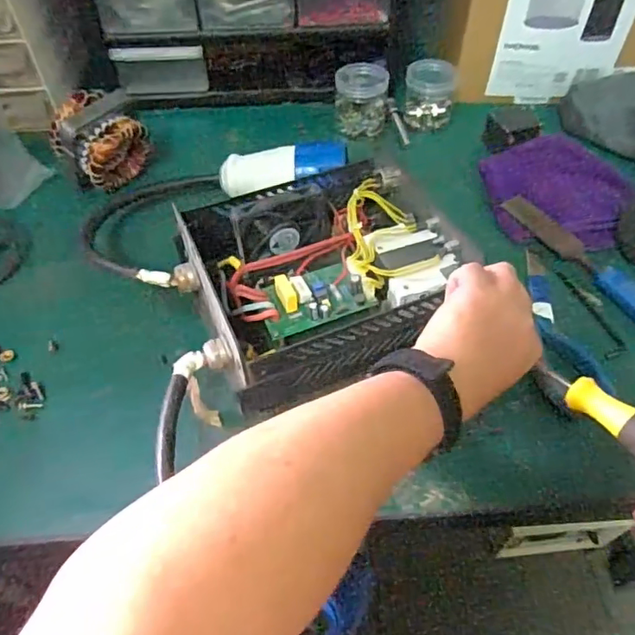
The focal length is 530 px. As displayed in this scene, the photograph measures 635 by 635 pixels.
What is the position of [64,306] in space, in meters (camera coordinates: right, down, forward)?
(-0.235, -0.009, 0.499)

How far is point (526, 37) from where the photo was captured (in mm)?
656

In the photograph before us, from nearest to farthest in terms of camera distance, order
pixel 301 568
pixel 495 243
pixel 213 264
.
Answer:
pixel 301 568 → pixel 213 264 → pixel 495 243

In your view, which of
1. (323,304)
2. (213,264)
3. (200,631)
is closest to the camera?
(200,631)

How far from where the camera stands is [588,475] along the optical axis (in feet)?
1.286

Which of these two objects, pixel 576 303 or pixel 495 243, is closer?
pixel 576 303

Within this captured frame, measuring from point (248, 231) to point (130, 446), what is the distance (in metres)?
0.205

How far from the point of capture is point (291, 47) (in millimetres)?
719

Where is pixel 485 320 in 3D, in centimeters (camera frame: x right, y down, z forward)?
(10.8, 0.3, 33.9)

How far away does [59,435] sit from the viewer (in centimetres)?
42.8

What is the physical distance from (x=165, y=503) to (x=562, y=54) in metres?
0.707

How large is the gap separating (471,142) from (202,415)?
0.449 metres

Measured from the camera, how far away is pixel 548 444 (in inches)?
16.10

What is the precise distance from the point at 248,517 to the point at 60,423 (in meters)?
0.304

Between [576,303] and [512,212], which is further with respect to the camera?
[512,212]

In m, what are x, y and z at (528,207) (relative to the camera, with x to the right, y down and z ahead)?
(0.222, -0.113, 0.561)

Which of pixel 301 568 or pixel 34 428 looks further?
pixel 34 428

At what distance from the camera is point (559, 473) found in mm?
400

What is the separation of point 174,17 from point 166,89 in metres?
0.083

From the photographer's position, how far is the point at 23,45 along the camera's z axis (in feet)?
2.001

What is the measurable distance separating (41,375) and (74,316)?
0.208 feet

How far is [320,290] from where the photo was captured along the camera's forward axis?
42.4 centimetres

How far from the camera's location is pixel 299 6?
646 millimetres
